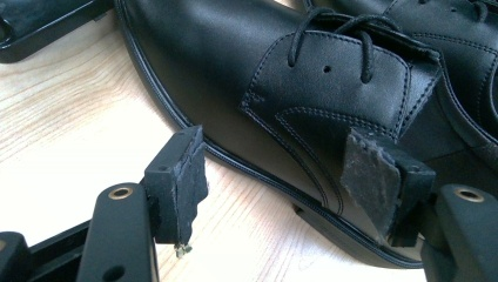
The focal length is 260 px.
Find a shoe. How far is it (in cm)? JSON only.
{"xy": [278, 75], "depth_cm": 12.5}
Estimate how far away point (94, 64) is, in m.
0.174
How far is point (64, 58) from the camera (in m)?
0.169
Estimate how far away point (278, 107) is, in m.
0.127
